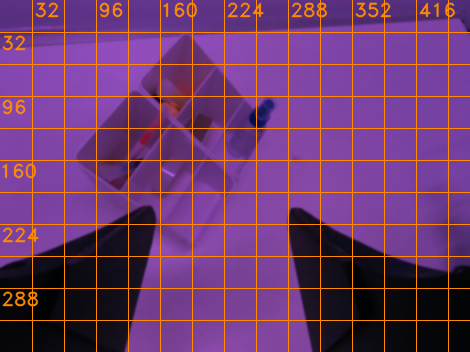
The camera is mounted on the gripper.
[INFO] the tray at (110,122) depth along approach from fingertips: 0.136 metres
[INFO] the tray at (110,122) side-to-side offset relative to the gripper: 0.112 metres left
